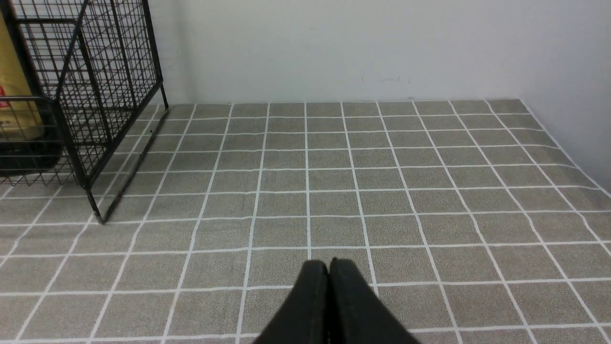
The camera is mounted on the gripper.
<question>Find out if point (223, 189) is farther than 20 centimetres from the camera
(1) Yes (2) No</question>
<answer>1</answer>
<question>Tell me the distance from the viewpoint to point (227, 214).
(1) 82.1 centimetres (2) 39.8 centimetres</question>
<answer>2</answer>
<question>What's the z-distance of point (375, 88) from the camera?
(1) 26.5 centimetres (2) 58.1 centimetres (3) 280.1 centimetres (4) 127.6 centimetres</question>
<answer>2</answer>
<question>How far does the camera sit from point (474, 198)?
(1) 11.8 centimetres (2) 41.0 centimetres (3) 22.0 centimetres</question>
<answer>2</answer>
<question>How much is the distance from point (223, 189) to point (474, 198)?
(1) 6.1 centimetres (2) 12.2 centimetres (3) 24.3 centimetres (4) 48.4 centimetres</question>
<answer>3</answer>
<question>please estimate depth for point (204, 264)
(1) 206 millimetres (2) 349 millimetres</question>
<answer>2</answer>
